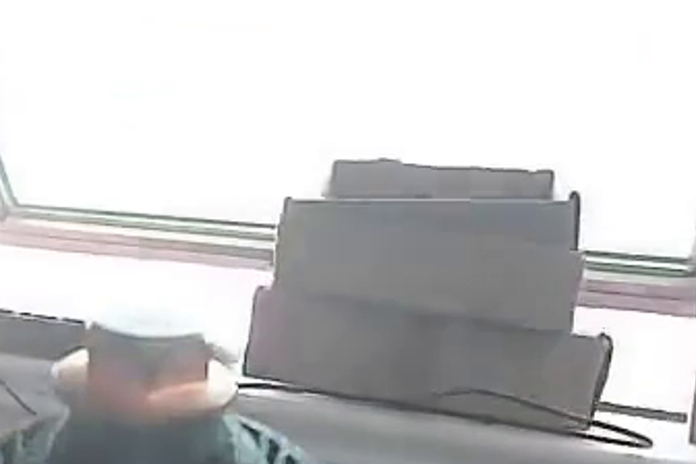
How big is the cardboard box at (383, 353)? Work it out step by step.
Real size: about 18.1 cm
Opposite edges: (251, 333), (601, 386)
Apparent size = sqrt((601 - 251)^2 + (386 - 333)^2) = 354 px
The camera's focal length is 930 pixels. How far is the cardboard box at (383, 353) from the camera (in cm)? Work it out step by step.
Distance from the camera = focal length * real size / apparent size = 930 * 18.1 / 354 = 47.6 cm
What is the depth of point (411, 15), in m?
0.702
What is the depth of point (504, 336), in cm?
46.4
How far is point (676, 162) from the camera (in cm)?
67.3
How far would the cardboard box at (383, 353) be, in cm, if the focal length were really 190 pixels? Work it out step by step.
Distance from the camera = focal length * real size / apparent size = 190 * 18.1 / 354 = 9.7 cm
